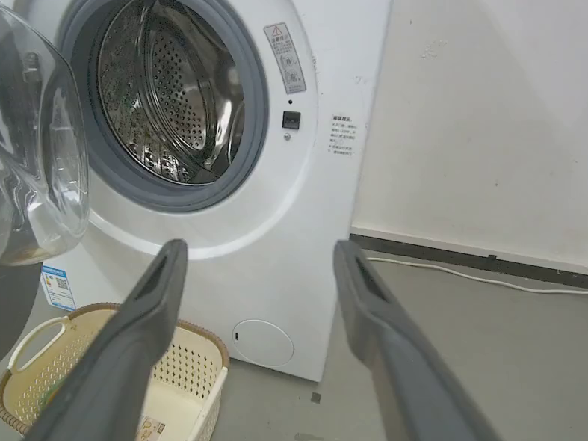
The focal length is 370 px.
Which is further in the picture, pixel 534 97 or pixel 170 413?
pixel 534 97

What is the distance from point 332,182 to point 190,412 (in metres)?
0.452

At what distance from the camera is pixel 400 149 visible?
0.986 m

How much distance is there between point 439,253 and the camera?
1090 mm

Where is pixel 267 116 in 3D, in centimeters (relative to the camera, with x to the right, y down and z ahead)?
(-3.6, -13.8, 49.1)

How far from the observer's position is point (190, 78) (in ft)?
2.748

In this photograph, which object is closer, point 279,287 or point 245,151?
point 245,151

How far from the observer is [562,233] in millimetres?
999

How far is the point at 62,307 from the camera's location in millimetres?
737

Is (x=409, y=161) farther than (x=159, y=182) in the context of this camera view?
Yes

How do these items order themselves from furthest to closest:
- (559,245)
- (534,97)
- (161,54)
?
(559,245) → (534,97) → (161,54)

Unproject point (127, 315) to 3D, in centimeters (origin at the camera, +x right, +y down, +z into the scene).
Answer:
(-3.8, 2.2, 7.9)

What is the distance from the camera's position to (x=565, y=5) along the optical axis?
79.1 cm

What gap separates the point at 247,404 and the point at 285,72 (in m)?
0.545

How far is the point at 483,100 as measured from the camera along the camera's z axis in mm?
901

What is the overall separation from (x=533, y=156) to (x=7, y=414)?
1.132 m

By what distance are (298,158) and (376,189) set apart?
59.1 cm

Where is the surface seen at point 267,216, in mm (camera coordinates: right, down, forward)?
(-39, -7, 544)

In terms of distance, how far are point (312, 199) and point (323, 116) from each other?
0.108 metres

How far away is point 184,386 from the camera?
2.043ft

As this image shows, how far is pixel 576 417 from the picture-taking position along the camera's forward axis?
2.251 ft

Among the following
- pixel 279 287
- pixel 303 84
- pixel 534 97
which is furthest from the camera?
pixel 534 97

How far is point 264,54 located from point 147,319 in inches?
17.15
